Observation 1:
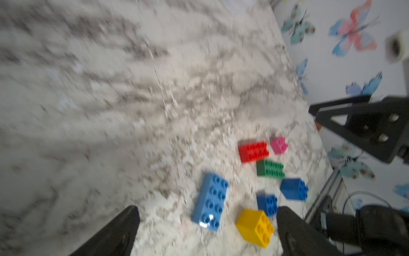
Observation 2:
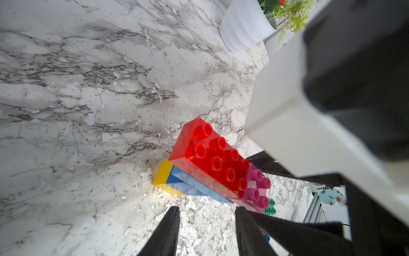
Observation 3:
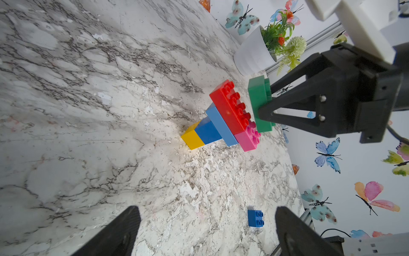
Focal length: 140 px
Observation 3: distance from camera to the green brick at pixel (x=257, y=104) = 16.7 cm
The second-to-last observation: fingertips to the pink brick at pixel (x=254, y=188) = 4.9 cm
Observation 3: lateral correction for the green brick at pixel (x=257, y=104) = right by 6.0 cm
